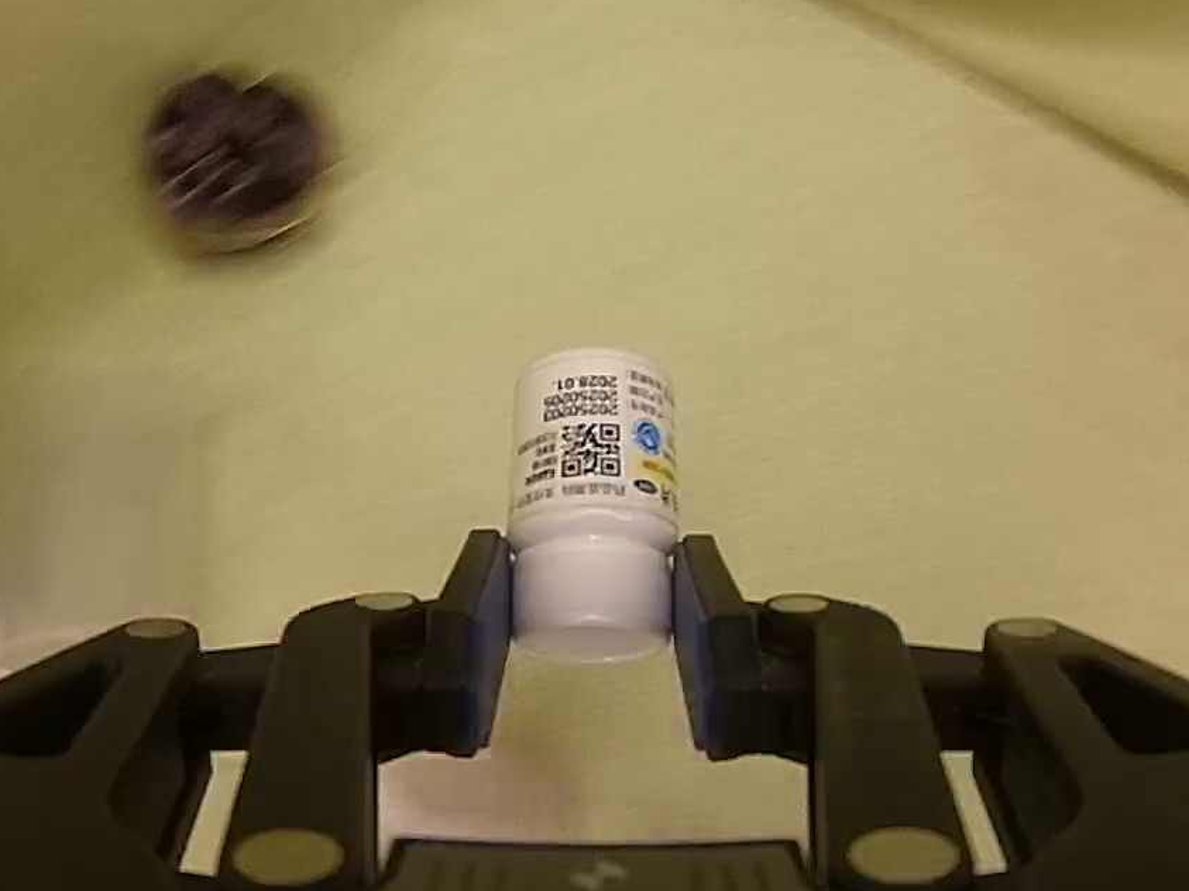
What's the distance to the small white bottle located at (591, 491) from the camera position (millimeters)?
123 mm
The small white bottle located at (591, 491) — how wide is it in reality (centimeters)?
2.0 cm
